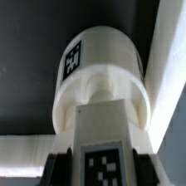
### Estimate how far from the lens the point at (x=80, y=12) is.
Approximately 0.119 meters.

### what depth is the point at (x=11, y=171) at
Its depth is about 0.186 meters.

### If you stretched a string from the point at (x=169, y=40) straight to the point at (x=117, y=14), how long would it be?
approx 0.045 meters

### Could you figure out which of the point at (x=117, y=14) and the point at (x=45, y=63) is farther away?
The point at (x=45, y=63) sits farther back.

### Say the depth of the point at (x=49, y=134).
It's 0.211 meters away.

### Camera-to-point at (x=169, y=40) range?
Looks like 0.097 meters.

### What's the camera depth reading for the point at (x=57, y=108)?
0.108 meters.

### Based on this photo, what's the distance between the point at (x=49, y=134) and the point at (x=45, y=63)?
My estimate is 0.087 meters.

